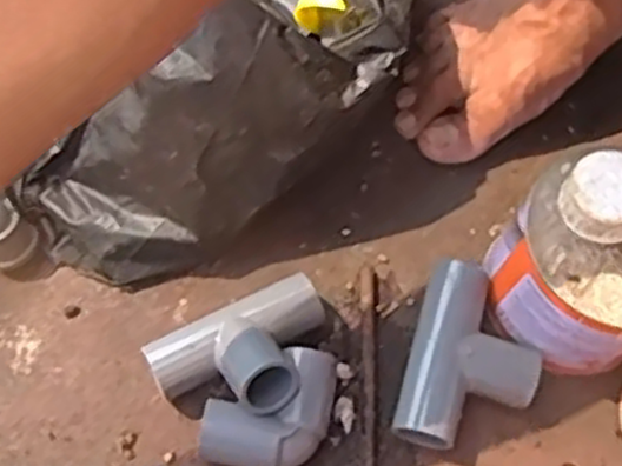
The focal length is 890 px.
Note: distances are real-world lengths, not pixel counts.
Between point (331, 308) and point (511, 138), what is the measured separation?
0.541 ft

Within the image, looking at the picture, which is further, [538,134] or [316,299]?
[538,134]

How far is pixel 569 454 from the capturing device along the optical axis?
51.1 centimetres

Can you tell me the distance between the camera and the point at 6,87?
290mm

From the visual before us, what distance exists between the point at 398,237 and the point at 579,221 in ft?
0.418

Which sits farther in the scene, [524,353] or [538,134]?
[538,134]

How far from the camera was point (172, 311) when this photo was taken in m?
0.525

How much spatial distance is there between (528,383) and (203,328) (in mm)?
179

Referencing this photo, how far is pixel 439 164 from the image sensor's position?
22.58 inches

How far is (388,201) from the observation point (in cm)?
56.2

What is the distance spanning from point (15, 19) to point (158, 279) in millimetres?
268

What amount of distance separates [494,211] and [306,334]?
146mm

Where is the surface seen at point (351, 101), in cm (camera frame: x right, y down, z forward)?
(2.2, -7.2, 49.0)

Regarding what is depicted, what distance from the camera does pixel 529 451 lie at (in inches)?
20.10

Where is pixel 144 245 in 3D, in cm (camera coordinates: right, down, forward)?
(-9.7, 0.7, 51.6)

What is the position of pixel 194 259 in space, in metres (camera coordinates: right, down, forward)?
(-0.070, 0.016, 0.533)

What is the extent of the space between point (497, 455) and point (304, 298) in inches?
5.40

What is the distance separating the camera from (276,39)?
0.466m

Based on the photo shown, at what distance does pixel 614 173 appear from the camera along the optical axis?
0.450 meters

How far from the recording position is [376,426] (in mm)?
504
